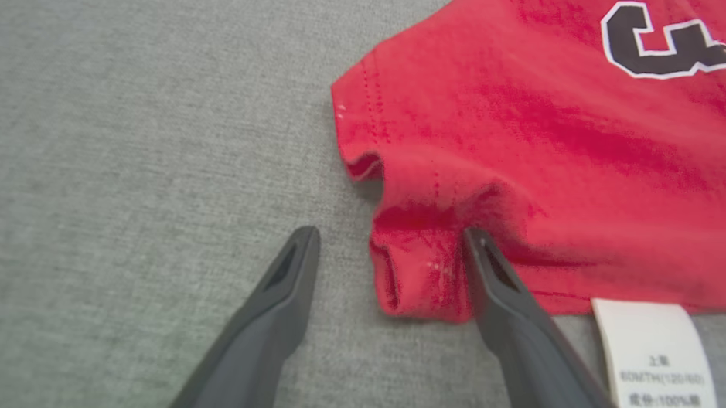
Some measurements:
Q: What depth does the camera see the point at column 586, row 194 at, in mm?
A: Depth: 123 mm.
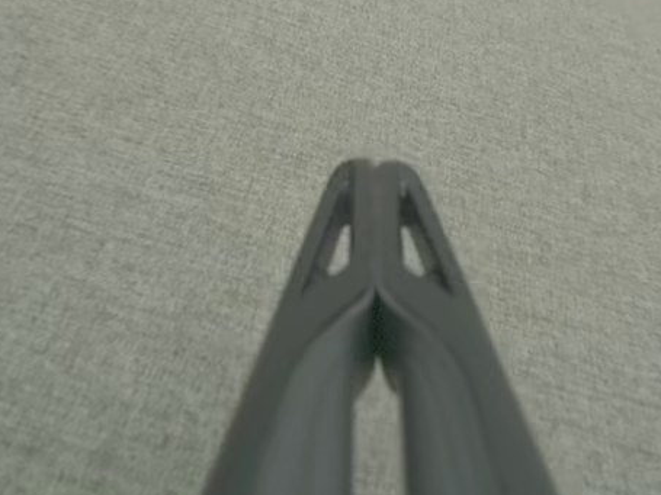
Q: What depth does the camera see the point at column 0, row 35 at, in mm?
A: Depth: 197 mm.
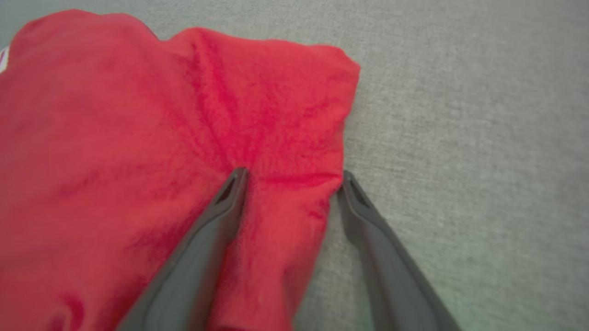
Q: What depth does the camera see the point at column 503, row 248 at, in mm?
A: Depth: 79 mm.
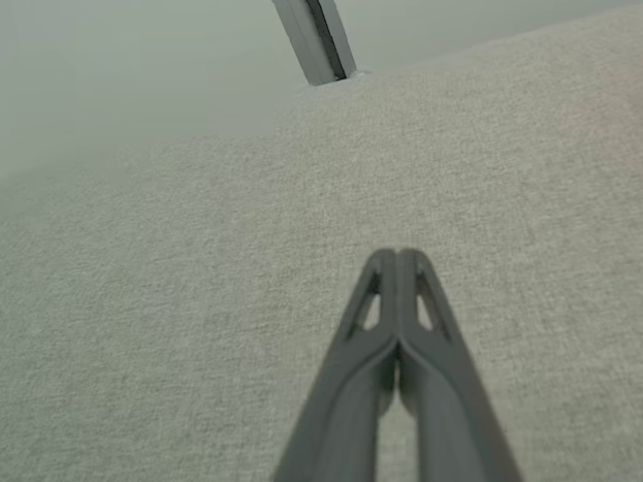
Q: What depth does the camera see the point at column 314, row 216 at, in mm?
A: Depth: 247 mm.
